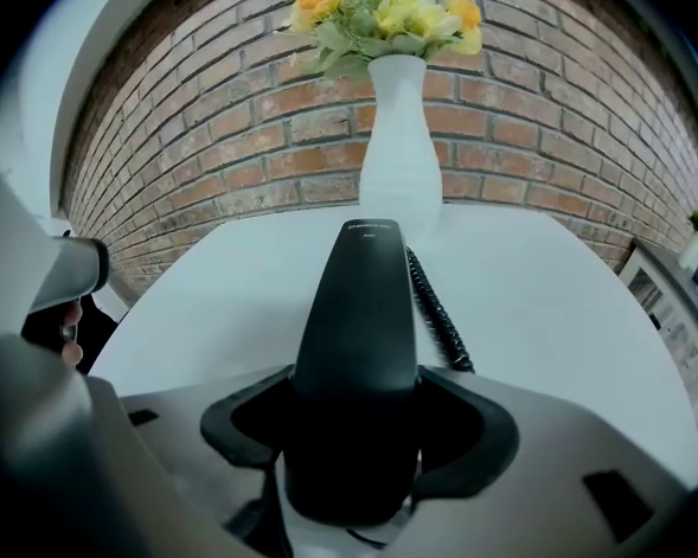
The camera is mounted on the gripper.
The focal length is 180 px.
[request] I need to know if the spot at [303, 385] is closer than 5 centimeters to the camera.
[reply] No.
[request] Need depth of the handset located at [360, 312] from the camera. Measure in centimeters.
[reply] 10.2
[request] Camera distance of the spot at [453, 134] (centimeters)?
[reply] 22.3
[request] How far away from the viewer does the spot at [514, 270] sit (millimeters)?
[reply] 160
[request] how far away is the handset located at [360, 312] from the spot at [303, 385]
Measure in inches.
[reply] 2.0
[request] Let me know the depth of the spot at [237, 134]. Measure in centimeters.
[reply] 26.3
